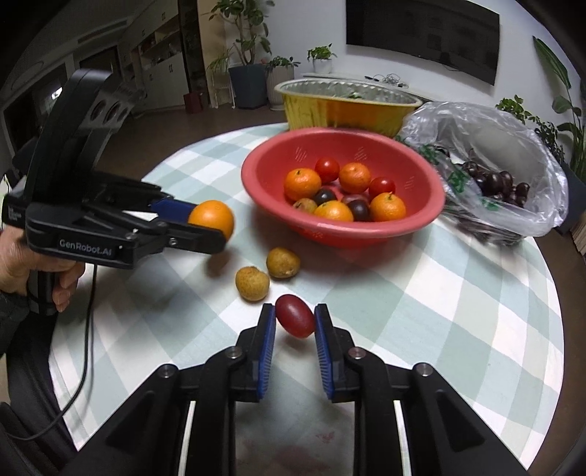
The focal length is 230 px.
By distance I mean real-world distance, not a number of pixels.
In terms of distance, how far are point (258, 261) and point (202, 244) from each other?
64 mm

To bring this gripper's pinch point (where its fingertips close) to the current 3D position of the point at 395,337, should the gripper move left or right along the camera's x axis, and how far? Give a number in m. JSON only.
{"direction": "right", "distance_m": 0.076}

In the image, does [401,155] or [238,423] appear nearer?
[238,423]

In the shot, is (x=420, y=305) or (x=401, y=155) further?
(x=401, y=155)

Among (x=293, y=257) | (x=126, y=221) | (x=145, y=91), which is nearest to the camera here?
(x=126, y=221)

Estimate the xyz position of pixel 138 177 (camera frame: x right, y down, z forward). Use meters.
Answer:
(-1.208, -0.595, 1.362)

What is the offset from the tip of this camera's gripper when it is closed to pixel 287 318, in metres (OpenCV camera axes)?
(-0.004, -0.003, -0.016)

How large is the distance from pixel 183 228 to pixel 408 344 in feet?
0.59

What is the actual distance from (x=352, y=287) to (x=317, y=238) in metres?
0.05

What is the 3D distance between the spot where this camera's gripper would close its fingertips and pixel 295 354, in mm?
37

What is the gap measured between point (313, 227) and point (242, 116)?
2.34 meters

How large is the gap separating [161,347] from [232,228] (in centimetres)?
11.4

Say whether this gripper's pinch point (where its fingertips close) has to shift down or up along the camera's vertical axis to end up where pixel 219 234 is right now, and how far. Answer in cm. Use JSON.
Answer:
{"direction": "up", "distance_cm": 5.0}

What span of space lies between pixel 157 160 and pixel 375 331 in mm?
1984

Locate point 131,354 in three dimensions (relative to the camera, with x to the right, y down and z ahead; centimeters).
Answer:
(-13.8, 8.5, 13.9)

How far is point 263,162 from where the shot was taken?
218mm

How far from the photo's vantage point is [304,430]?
11.1cm

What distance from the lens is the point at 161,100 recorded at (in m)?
2.75

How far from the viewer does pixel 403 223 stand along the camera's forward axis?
141mm

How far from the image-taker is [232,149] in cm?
35.1

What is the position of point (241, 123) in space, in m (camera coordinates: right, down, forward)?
(-0.492, -1.214, 1.802)

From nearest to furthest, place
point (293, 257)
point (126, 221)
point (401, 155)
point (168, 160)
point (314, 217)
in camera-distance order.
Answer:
point (126, 221)
point (314, 217)
point (293, 257)
point (401, 155)
point (168, 160)

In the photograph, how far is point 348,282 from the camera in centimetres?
18.1

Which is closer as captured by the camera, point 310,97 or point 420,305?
point 420,305

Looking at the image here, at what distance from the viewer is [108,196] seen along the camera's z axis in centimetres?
13.2

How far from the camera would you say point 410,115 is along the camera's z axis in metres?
0.23

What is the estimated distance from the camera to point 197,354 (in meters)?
0.14
